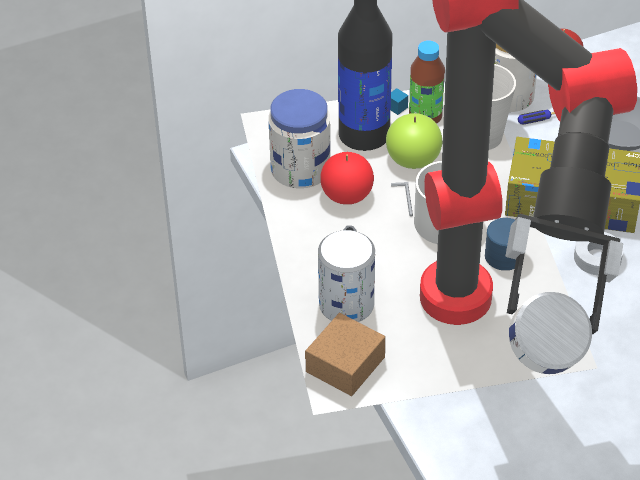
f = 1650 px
Measured from the camera, the farther of the bottle at (427, 82) and the can at (550, 333) is the bottle.
When the box at (345, 354) and the block at (398, 101) are compared by camera distance, the farther is the block.
In this image, the depth of the spot at (324, 297) is roughly 2.16 meters.
The estimated distance from the block at (398, 101) to the bottle at (427, 82) is 0.08 meters.
Relative to the camera, the spot at (321, 285) sits at a depth of 2.15 meters.
